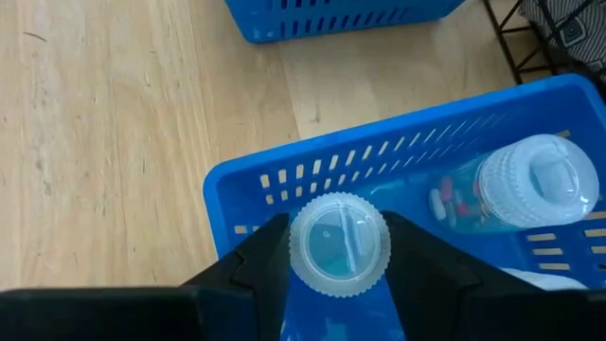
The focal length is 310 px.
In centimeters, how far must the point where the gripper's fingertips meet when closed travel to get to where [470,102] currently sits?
6.6

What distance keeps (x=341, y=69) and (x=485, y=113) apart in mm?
86

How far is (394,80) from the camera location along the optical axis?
0.179m

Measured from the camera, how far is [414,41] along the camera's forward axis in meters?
0.187

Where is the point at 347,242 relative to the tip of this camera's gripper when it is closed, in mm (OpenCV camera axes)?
(2, 2, -17)

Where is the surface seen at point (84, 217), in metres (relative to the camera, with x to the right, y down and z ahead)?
(-0.109, 0.022, 0.148)

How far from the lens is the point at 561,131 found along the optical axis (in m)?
0.123

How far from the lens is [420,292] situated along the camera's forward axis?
0.074 meters

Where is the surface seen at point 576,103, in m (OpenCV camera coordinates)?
(0.104, -0.027, 0.117)

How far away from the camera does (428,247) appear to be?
0.249 ft

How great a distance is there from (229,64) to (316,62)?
0.050 m

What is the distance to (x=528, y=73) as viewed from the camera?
0.187 meters

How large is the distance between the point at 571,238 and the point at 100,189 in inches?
8.71

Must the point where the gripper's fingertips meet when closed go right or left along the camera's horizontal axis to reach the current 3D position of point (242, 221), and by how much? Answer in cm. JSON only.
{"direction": "left", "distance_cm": 3.5}

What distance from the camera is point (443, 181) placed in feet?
0.481

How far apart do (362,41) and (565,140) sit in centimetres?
11.9

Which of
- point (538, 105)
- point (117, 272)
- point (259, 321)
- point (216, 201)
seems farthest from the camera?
point (117, 272)

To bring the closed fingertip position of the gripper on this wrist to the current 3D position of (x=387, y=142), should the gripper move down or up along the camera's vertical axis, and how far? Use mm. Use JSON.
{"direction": "up", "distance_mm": 30}

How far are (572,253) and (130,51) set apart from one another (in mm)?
243

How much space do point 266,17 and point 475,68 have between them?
0.128 metres

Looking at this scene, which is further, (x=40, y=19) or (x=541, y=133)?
(x=40, y=19)

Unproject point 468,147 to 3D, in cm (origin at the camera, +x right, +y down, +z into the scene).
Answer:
(7.9, -1.2, 14.9)

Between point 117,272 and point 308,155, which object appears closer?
point 308,155

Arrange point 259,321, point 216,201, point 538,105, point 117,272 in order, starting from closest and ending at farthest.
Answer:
point 259,321 < point 216,201 < point 538,105 < point 117,272

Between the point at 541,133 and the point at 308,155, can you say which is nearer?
the point at 308,155

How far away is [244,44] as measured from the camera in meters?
0.177

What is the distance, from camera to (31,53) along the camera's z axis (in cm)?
16.6
